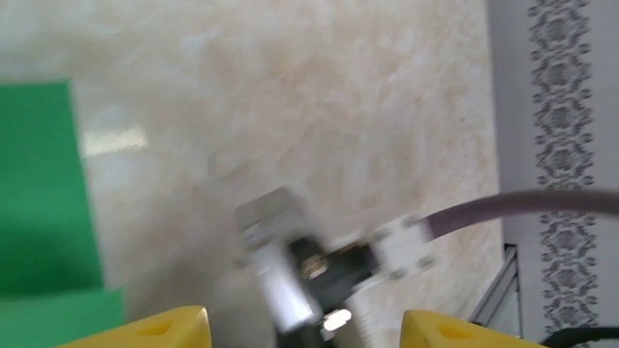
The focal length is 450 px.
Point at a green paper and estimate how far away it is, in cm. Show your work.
Location: (19, 217)
Opposite edges: (17, 85), (25, 295)
Size in the image = √((25 - 17)² + (295 - 85)²) = 210 px
Real size ≈ 6.9 cm
Distance = focal length · real size / size in the image = 450 · 6.9 / 210 = 14.8 cm
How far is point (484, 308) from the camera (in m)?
0.558
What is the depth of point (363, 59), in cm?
32.1
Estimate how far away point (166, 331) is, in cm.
7.9
